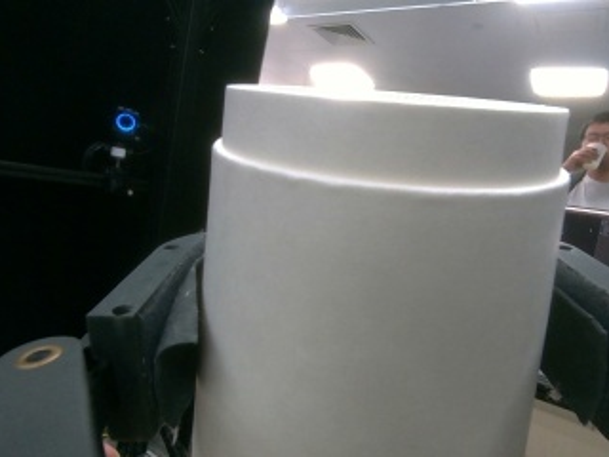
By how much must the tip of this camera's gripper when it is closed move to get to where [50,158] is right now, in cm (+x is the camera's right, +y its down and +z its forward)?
(-81.1, -22.7, 121.4)

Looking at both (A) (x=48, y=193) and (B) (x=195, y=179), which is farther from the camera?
(B) (x=195, y=179)

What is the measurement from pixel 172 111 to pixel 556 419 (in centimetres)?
168.8

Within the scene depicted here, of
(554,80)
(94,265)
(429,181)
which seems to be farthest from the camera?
(554,80)

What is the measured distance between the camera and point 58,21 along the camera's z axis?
49.60 inches

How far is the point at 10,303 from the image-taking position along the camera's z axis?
4.362 ft

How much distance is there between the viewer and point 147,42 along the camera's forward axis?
148.4 centimetres

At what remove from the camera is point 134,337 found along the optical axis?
0.207 feet

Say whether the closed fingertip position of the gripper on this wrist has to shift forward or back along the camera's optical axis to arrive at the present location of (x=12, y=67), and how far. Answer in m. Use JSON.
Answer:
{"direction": "forward", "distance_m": 1.091}

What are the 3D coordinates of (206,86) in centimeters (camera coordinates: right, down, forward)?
(-37.2, -54.1, 159.1)

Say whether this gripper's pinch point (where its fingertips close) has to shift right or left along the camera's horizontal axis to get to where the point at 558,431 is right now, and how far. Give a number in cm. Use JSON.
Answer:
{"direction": "right", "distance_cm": 80.3}

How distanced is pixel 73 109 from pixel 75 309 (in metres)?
0.678

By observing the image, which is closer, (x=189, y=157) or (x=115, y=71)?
(x=115, y=71)

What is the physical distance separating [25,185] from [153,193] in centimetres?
39.8

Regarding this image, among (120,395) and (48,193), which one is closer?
(120,395)

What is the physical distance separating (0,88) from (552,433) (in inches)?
77.45

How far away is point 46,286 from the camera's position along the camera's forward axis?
4.589ft

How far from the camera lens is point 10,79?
120.3 cm

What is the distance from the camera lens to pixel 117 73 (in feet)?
4.662

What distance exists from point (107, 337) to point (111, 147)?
1.560m

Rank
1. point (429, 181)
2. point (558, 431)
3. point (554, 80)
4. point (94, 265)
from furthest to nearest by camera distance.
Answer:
point (554, 80)
point (94, 265)
point (558, 431)
point (429, 181)

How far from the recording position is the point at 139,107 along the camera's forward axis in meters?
1.499

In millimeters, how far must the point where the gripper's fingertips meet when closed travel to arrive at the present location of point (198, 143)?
1583

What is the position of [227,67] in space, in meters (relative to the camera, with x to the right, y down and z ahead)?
(-0.298, -0.626, 1.620)

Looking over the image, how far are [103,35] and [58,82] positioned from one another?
0.221 m

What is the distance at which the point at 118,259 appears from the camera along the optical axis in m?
1.538

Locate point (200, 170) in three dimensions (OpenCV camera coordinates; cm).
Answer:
(-39.9, -22.5, 161.9)
